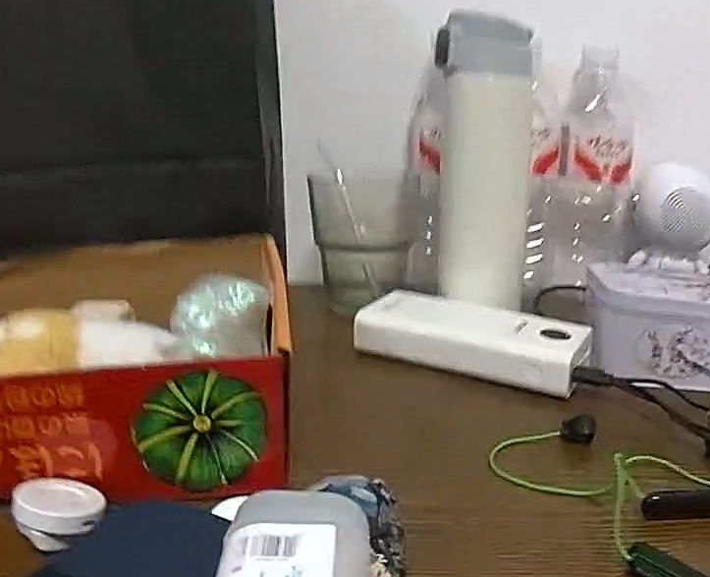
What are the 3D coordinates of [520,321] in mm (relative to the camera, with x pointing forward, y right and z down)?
(477, 110, 20)

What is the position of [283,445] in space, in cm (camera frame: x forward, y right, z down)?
(31.6, -3.2, 6.9)

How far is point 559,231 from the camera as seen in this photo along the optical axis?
610 mm

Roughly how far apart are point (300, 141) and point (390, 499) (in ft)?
1.36

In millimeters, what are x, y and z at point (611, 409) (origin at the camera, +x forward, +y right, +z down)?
(418, 155, 67)

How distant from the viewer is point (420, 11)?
607 millimetres

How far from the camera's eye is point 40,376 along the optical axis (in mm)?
286

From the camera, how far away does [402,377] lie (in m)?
0.46

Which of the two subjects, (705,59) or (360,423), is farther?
(705,59)

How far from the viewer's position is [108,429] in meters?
0.30

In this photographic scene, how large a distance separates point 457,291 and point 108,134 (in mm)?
288

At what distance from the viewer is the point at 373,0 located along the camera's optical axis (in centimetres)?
60.6

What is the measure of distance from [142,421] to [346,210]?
0.29 metres

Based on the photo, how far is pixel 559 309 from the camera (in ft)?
1.93

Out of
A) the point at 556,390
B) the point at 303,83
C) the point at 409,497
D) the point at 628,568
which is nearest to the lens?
the point at 628,568

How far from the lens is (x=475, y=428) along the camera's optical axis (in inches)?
15.49

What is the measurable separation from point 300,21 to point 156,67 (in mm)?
151

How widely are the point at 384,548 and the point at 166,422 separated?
0.11m

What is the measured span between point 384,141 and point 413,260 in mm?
128

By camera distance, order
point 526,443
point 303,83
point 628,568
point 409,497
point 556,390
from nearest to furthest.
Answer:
point 628,568, point 409,497, point 526,443, point 556,390, point 303,83

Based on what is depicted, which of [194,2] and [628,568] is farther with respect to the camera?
[194,2]

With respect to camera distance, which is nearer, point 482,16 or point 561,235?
point 482,16

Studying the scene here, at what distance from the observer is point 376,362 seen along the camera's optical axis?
18.90 inches
